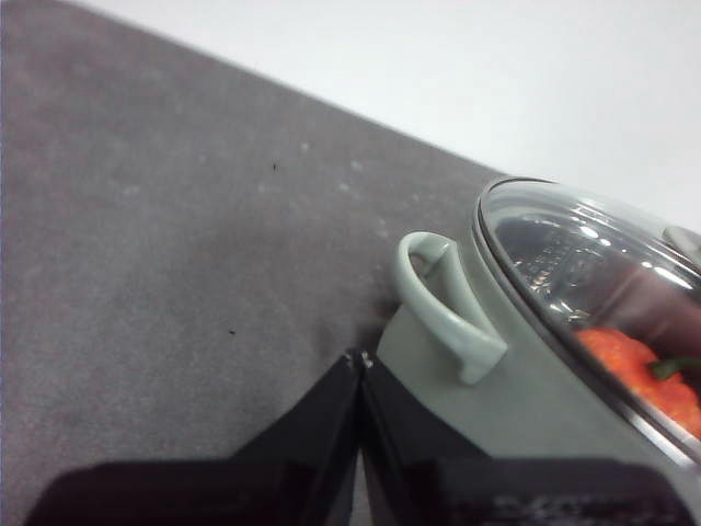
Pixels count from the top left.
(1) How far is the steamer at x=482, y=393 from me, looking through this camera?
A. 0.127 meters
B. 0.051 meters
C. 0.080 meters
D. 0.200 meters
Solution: D
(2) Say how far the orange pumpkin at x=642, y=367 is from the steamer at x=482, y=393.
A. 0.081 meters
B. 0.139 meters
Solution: B
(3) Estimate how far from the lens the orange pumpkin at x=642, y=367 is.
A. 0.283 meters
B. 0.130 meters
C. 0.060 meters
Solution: A
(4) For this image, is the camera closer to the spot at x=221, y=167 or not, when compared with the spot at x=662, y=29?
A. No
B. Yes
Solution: B
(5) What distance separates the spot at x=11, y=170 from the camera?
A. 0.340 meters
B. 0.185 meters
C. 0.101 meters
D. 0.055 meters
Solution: A
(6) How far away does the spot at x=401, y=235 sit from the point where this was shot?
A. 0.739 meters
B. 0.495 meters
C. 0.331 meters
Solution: B
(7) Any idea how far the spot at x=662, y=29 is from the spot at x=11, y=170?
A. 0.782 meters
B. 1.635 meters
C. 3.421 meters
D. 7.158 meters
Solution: A
